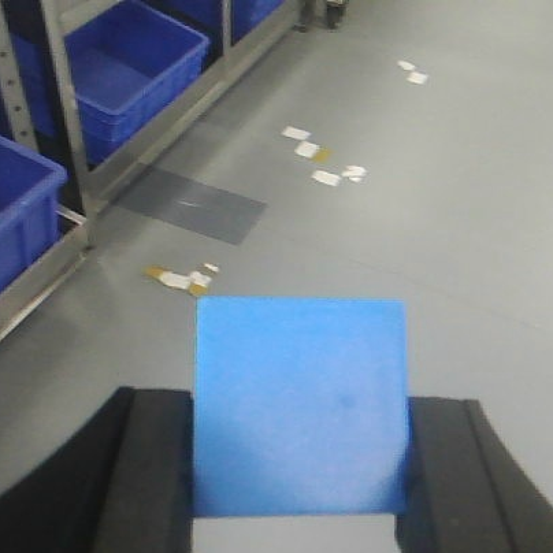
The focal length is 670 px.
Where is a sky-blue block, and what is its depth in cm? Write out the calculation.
Location: (301, 427)
Edges: (195, 407), (407, 407)
Size in pixels = 407 - 195 = 212 px
Physical size ≈ 3.9 cm
Depth = focal length * physical size / size in pixels = 670 * 3.9 / 212 = 12.3 cm
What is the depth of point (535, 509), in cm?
9.9
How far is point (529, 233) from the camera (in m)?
1.674
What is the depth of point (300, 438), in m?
0.124
